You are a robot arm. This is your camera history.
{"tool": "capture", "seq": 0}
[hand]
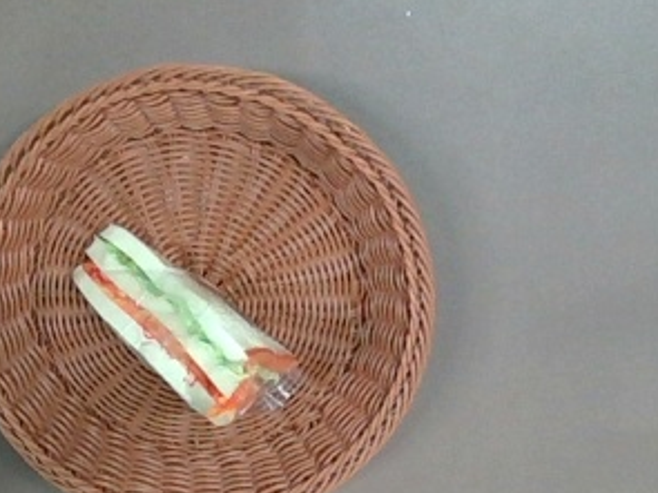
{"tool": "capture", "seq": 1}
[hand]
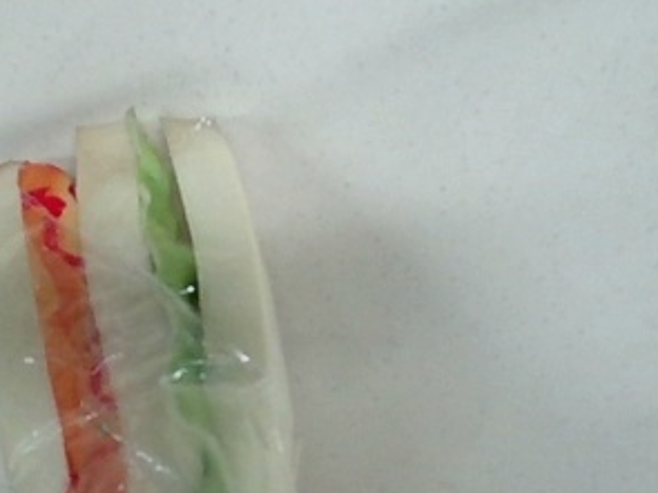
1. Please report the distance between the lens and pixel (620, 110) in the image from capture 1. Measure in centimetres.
18.4 centimeters
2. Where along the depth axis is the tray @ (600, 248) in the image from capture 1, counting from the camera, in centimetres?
18.9 centimeters
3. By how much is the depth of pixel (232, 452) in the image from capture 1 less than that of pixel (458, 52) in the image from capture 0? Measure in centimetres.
44.9 centimeters
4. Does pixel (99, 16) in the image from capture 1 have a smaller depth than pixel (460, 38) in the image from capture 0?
yes
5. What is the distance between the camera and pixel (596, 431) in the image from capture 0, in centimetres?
62.6 centimeters
